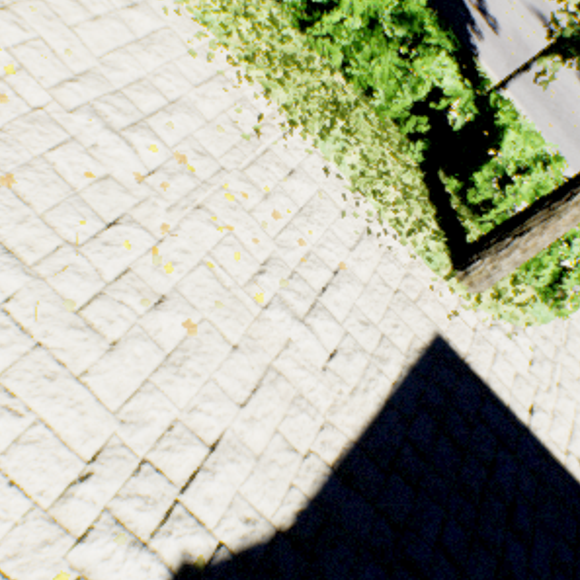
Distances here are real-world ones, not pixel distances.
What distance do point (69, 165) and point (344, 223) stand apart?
3.17 metres

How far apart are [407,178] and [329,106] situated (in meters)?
1.49

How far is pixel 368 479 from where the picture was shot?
5907 millimetres

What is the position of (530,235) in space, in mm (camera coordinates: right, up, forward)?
(2961, 685, 7443)

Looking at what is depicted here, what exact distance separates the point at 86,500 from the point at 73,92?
11.7ft

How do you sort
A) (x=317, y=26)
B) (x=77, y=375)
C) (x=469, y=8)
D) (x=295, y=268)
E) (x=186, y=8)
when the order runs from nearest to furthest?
(x=77, y=375)
(x=295, y=268)
(x=186, y=8)
(x=317, y=26)
(x=469, y=8)

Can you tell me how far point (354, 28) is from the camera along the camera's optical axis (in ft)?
27.0

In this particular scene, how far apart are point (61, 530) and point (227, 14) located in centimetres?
614

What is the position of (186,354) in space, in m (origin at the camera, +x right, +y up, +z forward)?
(-0.84, -0.52, 5.34)

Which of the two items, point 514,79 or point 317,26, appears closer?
point 317,26

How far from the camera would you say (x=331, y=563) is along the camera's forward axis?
5318 millimetres

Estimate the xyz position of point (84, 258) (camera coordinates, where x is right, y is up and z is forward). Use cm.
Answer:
(-164, 27, 517)

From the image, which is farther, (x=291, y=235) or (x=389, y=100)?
(x=389, y=100)

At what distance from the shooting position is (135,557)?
4.47m

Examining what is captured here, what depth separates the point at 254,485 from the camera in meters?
5.21

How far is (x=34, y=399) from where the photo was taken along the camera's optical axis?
450 centimetres

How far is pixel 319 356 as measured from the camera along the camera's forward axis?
6195 mm

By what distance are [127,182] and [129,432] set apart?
7.38 ft

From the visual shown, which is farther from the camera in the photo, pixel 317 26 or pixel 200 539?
pixel 317 26

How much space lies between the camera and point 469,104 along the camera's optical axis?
8.20 meters

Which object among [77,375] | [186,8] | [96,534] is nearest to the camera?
[96,534]

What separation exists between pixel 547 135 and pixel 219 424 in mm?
10254

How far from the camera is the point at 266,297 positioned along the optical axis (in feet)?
20.1
